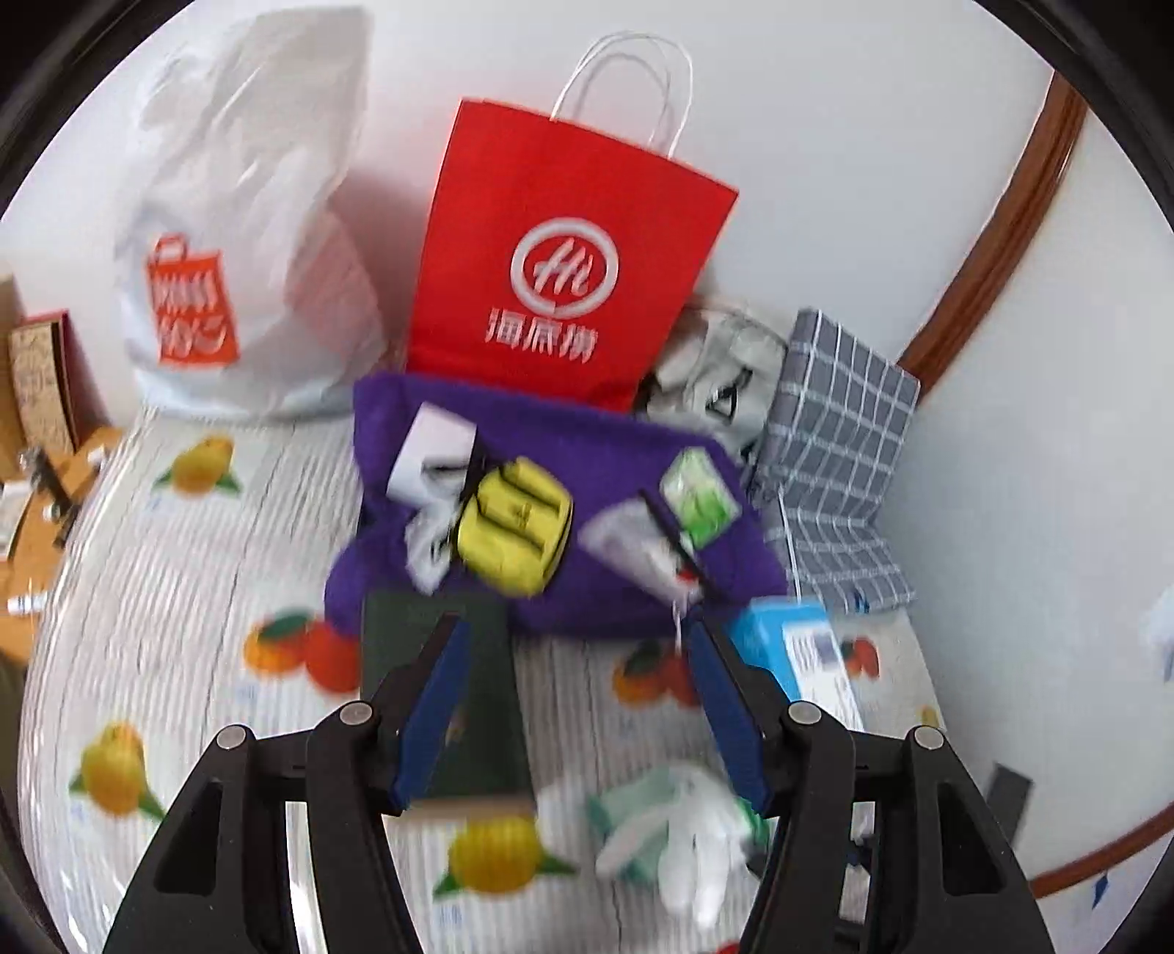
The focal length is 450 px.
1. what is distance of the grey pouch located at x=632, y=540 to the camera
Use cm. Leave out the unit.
36.2
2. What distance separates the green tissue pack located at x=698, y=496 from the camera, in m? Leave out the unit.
0.388
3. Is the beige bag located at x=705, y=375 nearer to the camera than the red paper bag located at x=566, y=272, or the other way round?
red paper bag
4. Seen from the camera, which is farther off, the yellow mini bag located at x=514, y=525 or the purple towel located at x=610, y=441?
purple towel
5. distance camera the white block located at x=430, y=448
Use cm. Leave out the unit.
30.1
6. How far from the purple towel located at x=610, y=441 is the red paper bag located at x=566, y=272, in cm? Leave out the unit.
16.8
